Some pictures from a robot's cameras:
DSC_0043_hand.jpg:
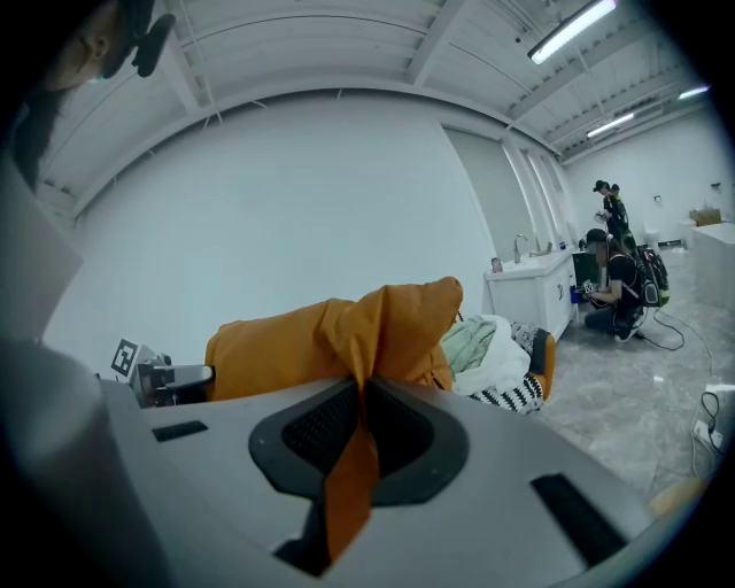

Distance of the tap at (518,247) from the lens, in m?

1.38 meters

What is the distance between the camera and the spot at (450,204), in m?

1.26 meters

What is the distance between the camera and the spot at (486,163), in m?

1.67 meters

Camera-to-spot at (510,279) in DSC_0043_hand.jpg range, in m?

1.11 meters

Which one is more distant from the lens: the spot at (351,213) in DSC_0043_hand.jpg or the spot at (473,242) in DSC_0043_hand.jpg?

the spot at (473,242) in DSC_0043_hand.jpg

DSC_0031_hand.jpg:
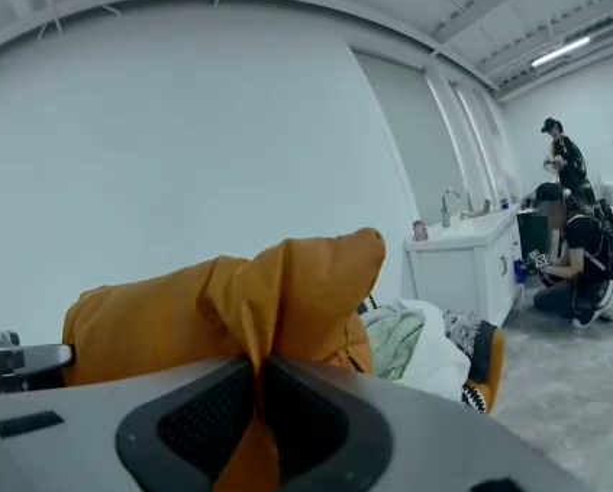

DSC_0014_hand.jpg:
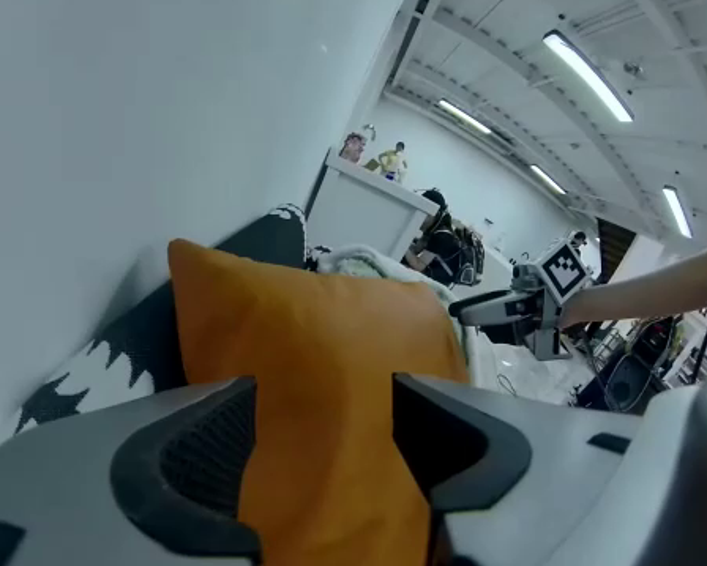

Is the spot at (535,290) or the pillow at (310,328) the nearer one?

the pillow at (310,328)

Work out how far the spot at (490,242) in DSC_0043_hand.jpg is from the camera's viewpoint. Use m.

1.36 meters

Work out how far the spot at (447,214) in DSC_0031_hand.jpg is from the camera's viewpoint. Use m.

1.59 meters

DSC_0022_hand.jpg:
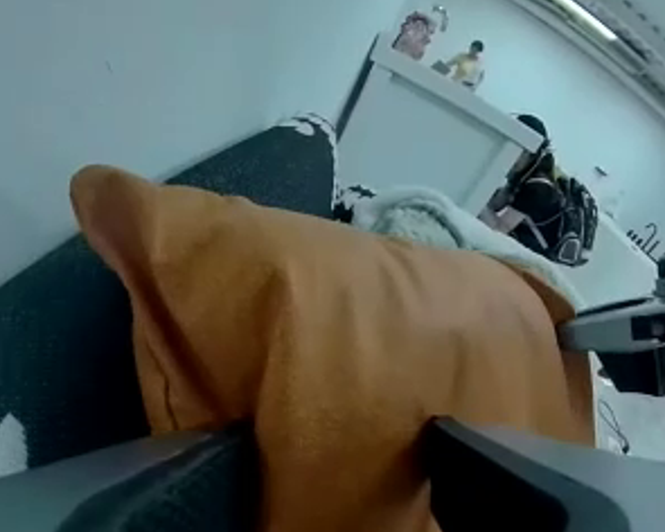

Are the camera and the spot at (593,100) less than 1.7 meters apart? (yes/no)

no

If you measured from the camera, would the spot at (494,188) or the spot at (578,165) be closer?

the spot at (494,188)

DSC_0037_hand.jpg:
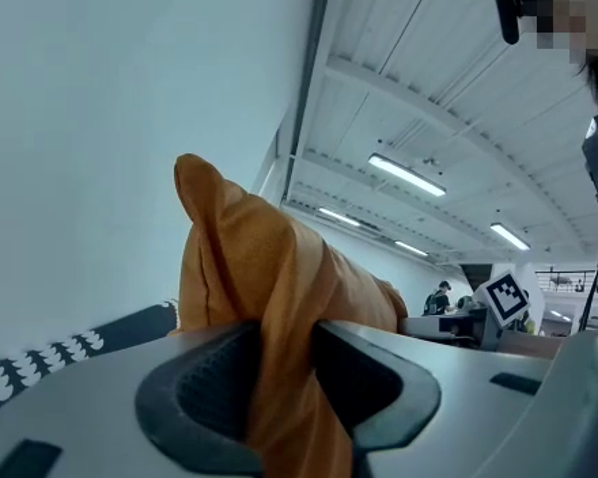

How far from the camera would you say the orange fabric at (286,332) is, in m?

0.10 meters

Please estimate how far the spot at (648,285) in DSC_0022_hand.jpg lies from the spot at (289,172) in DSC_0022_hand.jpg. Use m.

3.19 meters

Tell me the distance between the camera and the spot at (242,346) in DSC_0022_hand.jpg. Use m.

0.10 meters

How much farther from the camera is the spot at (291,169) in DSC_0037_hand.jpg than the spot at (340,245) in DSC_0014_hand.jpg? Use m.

3.05 meters

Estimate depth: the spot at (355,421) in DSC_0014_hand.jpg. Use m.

0.18 meters

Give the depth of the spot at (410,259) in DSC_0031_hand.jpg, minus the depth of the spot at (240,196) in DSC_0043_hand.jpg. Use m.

0.52 meters

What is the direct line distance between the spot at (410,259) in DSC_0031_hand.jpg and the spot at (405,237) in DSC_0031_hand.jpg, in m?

0.15 meters

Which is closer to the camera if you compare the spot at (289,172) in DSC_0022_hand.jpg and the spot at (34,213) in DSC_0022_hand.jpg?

the spot at (34,213) in DSC_0022_hand.jpg

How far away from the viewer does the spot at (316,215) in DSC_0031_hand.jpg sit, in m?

1.11 meters

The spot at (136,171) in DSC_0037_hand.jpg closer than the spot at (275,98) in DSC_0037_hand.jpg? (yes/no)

yes

